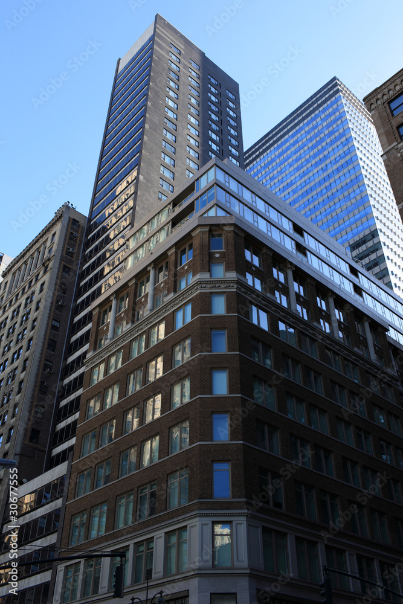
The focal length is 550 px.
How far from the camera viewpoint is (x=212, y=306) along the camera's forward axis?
40688 millimetres

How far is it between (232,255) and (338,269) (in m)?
18.0

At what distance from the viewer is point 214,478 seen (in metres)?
32.8

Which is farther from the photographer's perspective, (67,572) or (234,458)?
(67,572)

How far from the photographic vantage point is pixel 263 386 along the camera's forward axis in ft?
127

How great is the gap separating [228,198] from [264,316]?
11387mm

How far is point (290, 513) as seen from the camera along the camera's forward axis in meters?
34.3

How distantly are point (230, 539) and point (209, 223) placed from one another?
2424 cm

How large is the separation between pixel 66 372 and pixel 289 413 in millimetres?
38482

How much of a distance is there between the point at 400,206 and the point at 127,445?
26417mm

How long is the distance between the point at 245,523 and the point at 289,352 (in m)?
15.3

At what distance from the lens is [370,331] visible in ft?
180

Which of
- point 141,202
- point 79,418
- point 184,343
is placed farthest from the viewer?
point 141,202

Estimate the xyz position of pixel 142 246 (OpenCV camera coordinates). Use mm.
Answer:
(-5929, -5596, 54969)

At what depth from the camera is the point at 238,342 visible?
125ft

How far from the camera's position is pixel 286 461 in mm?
36312

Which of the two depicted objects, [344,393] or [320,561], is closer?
[320,561]

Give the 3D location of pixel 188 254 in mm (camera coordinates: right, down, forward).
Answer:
(-1114, -3975, 46000)

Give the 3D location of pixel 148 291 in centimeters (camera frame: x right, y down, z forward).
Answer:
(-464, -93, 4841)

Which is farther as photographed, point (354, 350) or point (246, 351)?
point (354, 350)

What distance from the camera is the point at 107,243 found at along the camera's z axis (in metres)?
79.2

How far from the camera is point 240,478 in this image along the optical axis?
106 ft

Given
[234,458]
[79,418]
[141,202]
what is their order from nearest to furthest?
[234,458], [79,418], [141,202]
